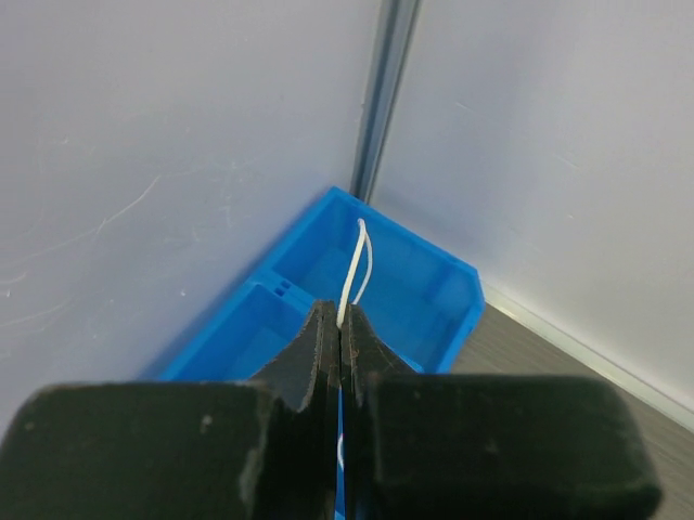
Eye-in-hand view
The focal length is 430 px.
**Distance from camera to the surface at <532, 334>: does it exceed 0.3m?**
Yes

**Distance from camera to the surface at <51, 89>: does it exceed 0.08m?**
Yes

**Distance from camera to the surface at <600, 347>: does it exceed 0.2m?**
Yes

**Distance from camera to the surface at <595, 278>: does it exceed 1m?**
No

**Distance from camera to the surface at <210, 317>: does it exceed 0.21m?**
Yes

**Distance from camera to the surface at <282, 242>: does it exceed 1m?**
No

